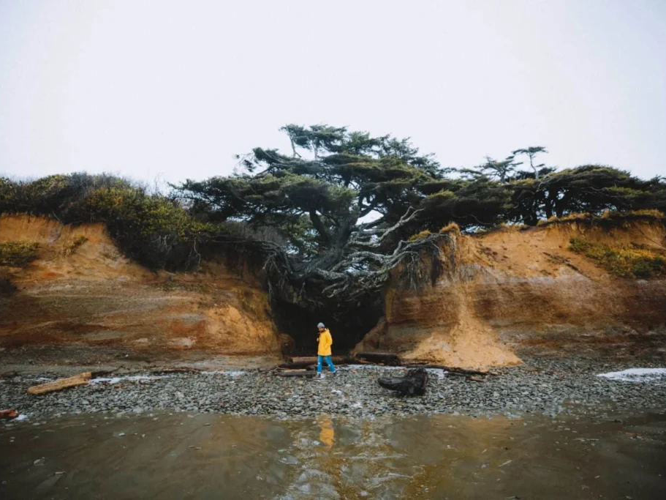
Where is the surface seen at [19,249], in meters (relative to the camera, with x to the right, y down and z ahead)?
(-12.19, -0.03, 14.57)

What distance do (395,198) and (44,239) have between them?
15453 mm

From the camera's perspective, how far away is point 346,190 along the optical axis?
15.4 metres

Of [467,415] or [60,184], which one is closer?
[467,415]

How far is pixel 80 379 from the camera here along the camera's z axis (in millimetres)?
11301

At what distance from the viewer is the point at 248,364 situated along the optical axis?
14733 mm

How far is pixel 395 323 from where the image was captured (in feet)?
54.9

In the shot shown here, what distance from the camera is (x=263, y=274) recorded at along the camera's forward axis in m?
19.2

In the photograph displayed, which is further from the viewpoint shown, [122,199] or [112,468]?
[122,199]

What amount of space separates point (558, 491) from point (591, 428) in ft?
10.5

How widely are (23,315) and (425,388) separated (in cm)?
1422

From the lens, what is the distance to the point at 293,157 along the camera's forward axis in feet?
60.6

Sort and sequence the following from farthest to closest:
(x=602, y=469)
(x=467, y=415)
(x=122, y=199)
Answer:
(x=122, y=199), (x=467, y=415), (x=602, y=469)

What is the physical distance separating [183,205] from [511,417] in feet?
51.8

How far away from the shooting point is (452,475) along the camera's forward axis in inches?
227

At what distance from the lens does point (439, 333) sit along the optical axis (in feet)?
50.9

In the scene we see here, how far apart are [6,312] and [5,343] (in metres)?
1.12

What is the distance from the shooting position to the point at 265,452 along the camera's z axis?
6.65 meters

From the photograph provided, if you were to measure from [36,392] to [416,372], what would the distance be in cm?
1037

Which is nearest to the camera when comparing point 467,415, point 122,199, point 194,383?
point 467,415

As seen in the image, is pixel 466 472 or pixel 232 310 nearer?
pixel 466 472

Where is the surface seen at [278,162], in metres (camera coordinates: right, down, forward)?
(-2.58, -4.18, 18.11)

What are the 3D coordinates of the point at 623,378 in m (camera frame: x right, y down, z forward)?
(8.76, 3.85, 11.67)
